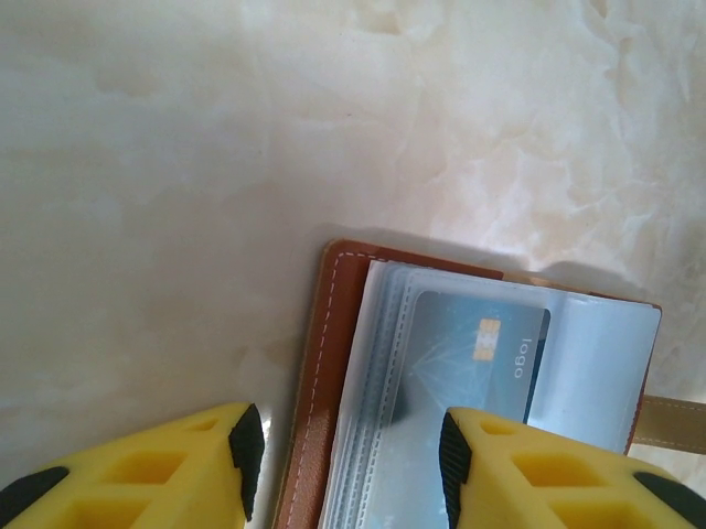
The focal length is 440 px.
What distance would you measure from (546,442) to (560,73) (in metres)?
0.111

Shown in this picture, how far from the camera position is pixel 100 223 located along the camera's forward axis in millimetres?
74

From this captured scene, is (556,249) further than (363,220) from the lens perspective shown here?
Yes

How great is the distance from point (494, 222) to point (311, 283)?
6.1cm

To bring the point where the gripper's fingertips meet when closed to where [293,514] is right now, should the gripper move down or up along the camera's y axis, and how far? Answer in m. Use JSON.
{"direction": "down", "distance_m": 0.021}

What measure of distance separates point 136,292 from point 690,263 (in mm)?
235

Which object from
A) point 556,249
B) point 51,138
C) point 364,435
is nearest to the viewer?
point 51,138

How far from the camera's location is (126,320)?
78mm

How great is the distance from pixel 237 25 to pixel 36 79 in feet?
0.114

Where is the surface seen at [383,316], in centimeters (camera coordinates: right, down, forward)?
(0.8, 1.1, 9.6)

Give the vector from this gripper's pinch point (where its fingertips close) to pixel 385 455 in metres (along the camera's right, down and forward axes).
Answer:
(0.009, 0.010, 0.008)

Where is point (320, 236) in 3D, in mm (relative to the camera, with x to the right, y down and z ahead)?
(-6, -7, 96)

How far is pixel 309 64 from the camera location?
89mm

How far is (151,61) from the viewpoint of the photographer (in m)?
0.074

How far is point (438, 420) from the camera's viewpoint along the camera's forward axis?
10.8cm

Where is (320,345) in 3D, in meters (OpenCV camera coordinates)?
(-0.005, 0.017, 0.094)

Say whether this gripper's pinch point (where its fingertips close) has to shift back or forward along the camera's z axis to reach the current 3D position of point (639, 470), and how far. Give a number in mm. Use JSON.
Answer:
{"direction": "back", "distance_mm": 30}

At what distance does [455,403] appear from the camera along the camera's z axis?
110 millimetres

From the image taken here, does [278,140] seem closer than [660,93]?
Yes

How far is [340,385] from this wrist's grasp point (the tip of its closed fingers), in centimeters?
0.9

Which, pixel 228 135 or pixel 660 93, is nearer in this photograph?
pixel 228 135

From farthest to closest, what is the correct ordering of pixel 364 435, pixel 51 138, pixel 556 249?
1. pixel 556 249
2. pixel 364 435
3. pixel 51 138

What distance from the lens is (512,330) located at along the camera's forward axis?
0.117 metres

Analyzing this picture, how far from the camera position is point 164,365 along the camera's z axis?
0.083 metres

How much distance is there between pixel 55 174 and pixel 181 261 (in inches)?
0.96

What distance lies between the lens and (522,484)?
0.060 metres
